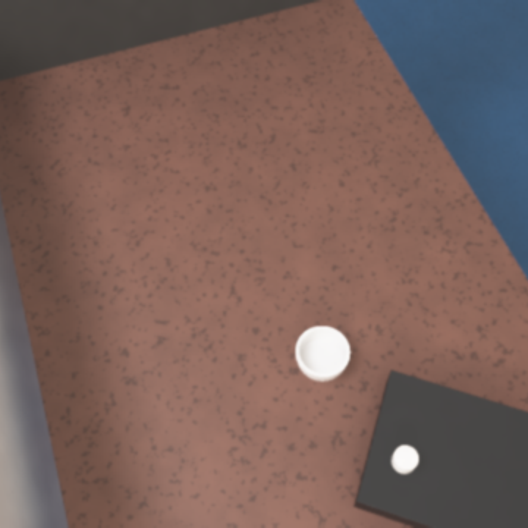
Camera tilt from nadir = 30 deg
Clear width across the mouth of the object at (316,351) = 6.5 cm
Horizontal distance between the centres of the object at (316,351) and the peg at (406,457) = 17.3 cm
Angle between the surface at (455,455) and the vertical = 90 deg
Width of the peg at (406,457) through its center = 2.8 cm
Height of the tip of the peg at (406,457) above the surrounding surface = 1.9 cm
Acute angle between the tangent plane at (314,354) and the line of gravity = 90 deg
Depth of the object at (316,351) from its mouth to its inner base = 2.8 cm
